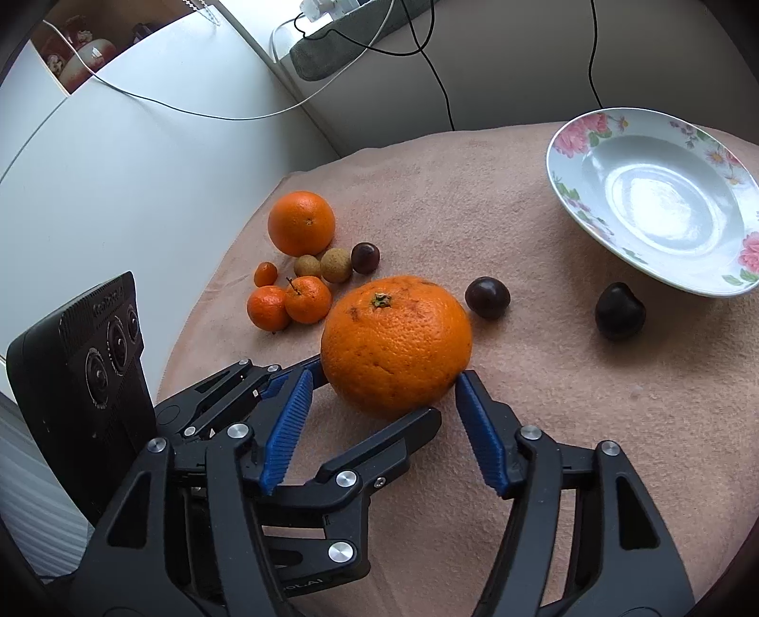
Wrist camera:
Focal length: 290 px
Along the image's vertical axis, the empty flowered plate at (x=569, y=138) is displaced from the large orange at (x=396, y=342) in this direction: up.
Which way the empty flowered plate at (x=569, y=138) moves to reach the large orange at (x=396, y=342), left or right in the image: left.
